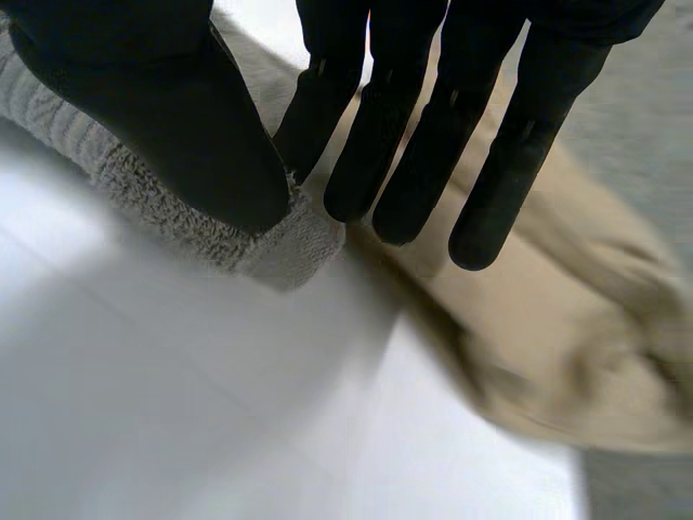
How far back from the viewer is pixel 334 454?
0.488ft

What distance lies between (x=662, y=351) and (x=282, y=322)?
6.71 inches

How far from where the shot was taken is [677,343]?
7.37 inches

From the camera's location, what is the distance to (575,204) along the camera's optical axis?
0.197m

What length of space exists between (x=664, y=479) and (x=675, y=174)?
637mm

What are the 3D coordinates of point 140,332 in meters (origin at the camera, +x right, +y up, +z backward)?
(-0.063, -0.024, -0.133)

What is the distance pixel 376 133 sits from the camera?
0.427 feet

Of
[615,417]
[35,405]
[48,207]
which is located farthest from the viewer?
[615,417]

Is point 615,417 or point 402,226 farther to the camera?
point 615,417

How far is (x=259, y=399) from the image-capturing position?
14.4cm

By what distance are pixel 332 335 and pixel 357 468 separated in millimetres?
51

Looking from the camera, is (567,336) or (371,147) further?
(567,336)

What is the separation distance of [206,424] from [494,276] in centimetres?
13.1

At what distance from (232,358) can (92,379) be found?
4.3 centimetres

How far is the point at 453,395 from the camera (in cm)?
19.6

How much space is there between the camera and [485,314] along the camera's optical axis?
187 millimetres

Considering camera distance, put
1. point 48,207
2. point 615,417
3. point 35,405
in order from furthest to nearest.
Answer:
1. point 615,417
2. point 48,207
3. point 35,405

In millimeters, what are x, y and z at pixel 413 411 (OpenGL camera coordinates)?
(30, -66, -181)

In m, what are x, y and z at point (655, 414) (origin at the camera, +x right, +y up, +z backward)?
(0.141, -0.071, -0.190)

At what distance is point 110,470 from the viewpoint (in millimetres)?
109

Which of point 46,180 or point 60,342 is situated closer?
point 60,342

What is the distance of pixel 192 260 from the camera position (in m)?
0.156
